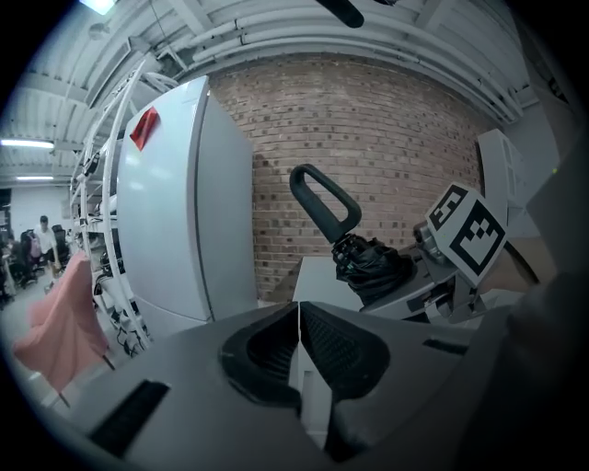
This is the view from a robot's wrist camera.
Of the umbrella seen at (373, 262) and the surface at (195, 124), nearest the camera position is the umbrella seen at (373, 262).
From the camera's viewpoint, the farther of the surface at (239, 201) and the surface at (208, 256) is the surface at (239, 201).
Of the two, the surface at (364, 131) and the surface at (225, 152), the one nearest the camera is the surface at (225, 152).
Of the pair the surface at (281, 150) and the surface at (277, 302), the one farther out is the surface at (277, 302).
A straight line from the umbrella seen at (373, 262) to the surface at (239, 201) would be 69 centimeters long.
